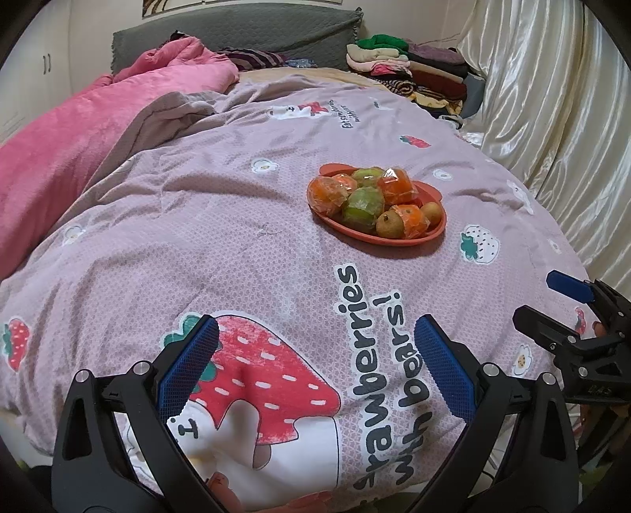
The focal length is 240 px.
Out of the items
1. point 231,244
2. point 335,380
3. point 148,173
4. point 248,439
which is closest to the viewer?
point 248,439

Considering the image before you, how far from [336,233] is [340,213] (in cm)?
2.1

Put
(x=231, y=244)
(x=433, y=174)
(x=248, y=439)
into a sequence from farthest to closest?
(x=433, y=174) > (x=231, y=244) > (x=248, y=439)

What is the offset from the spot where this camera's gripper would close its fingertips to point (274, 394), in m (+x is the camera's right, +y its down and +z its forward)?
(-0.025, 0.054, 0.001)

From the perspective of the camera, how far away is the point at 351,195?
0.233 metres

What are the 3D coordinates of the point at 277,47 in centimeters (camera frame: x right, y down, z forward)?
(-29.4, -159.9, 138.6)

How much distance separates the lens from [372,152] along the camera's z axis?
36.3cm

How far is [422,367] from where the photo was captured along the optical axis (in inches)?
5.88

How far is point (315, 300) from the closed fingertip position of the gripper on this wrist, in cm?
5.4

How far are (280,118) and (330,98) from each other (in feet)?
0.961

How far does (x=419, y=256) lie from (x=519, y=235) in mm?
221

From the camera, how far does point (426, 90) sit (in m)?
1.336

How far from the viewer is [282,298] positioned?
17.9 cm

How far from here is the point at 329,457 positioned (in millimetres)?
107

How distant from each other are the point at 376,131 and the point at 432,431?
48.5 centimetres

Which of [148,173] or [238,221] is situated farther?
[148,173]

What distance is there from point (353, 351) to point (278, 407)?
66 millimetres

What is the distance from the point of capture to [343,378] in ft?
0.486

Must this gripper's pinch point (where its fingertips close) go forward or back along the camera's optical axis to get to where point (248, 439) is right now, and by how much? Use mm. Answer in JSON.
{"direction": "back", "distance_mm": 18}

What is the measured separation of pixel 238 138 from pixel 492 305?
0.395 m

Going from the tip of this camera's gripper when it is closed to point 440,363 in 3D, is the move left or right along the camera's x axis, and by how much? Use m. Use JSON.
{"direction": "right", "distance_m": 0.049}

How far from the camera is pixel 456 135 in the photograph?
55.1 centimetres

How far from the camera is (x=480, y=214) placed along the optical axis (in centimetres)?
28.5

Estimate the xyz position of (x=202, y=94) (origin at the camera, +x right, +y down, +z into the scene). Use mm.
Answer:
(-266, -372, 441)

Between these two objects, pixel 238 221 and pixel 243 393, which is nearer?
pixel 243 393

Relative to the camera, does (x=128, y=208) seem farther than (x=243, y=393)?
Yes

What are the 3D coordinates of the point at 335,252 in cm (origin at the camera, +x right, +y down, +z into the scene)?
(1.9, 0.0, 22.0)
